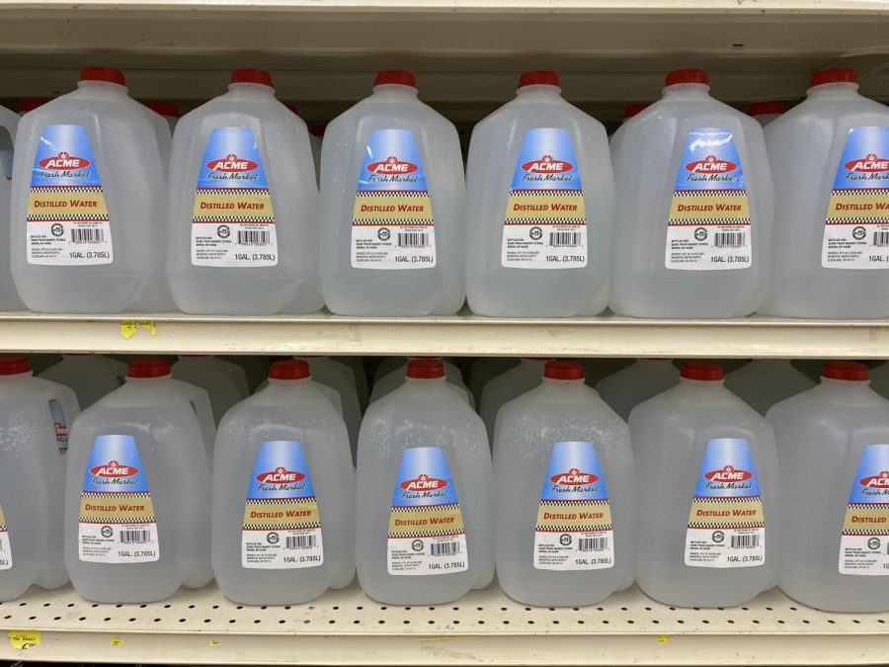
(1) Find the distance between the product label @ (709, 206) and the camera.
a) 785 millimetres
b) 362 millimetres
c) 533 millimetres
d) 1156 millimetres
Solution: a
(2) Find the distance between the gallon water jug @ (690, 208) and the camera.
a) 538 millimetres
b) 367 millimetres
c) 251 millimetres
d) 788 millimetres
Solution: d
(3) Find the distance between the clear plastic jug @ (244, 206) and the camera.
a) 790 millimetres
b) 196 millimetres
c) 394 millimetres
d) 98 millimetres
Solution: a
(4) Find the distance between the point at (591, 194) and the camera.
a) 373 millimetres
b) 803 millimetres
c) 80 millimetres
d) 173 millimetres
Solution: b
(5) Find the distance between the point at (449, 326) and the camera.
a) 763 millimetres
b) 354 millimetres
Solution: a
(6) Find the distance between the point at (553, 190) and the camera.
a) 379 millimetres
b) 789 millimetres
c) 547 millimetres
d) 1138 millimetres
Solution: b
